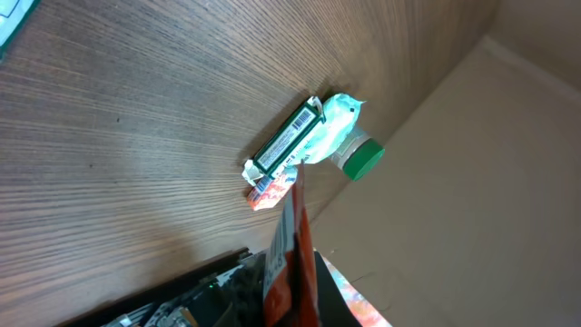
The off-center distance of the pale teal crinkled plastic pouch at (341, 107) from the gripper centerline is 0.061 m right.
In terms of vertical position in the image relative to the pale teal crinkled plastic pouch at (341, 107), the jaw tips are further down.
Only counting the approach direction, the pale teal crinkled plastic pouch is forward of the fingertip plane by 0.281 m.
